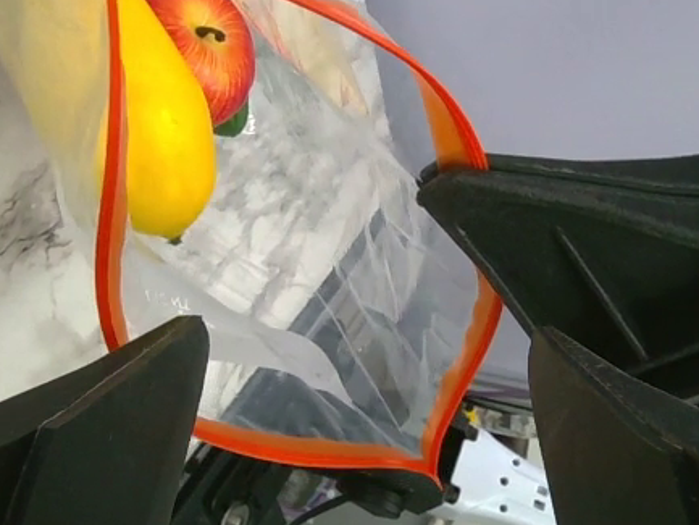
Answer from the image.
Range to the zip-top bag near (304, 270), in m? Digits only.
0.531

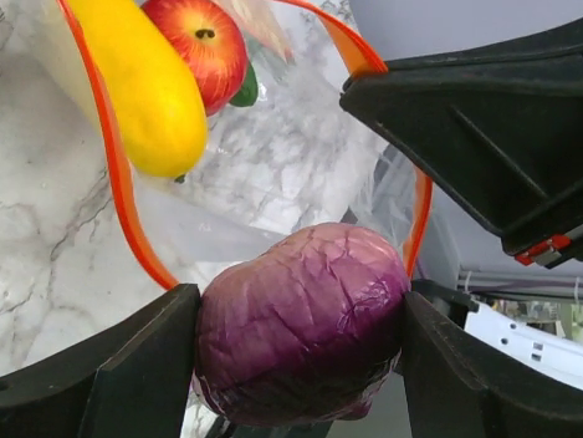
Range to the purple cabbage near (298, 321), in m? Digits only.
0.122

